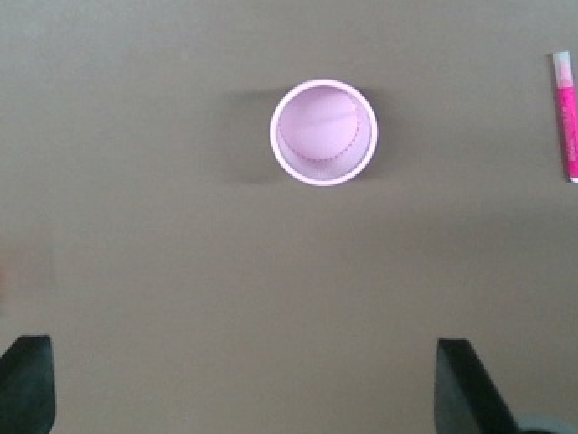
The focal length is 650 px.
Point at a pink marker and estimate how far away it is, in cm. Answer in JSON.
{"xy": [562, 61], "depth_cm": 63.7}
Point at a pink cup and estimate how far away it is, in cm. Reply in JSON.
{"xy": [324, 126], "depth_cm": 64.3}
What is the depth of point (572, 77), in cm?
64.1
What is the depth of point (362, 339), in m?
0.67
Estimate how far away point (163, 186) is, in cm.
65.4
